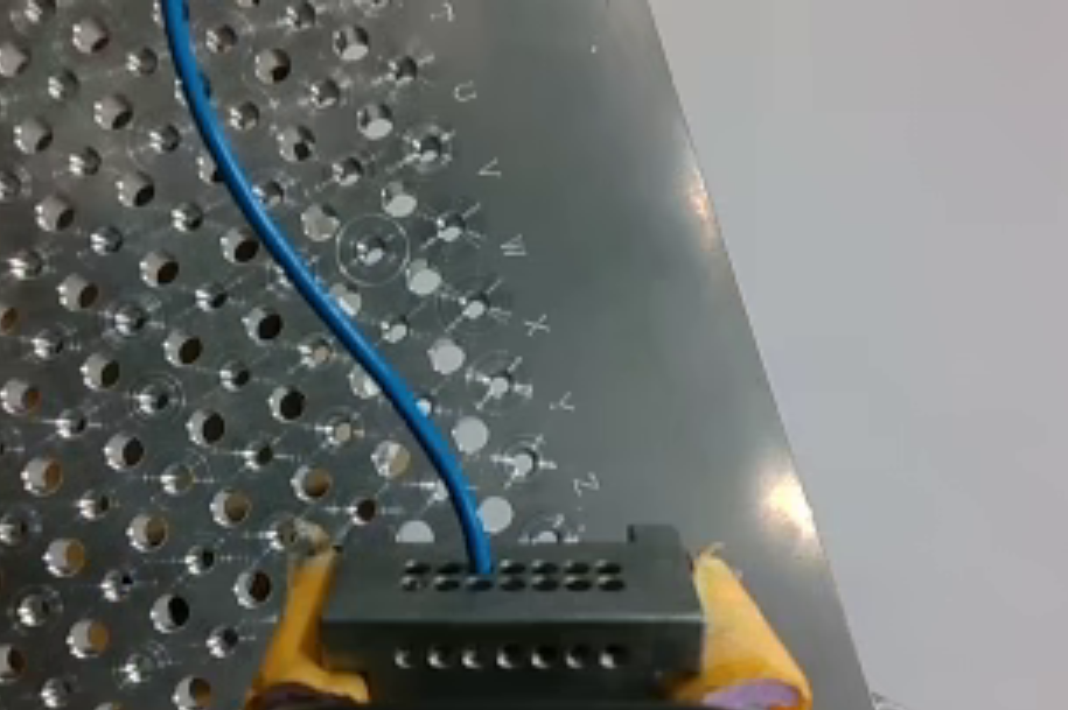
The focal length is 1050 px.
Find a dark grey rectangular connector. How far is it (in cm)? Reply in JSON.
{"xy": [576, 627], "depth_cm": 10.6}
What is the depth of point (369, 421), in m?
0.252
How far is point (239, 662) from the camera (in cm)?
24.8
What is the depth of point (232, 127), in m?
0.257
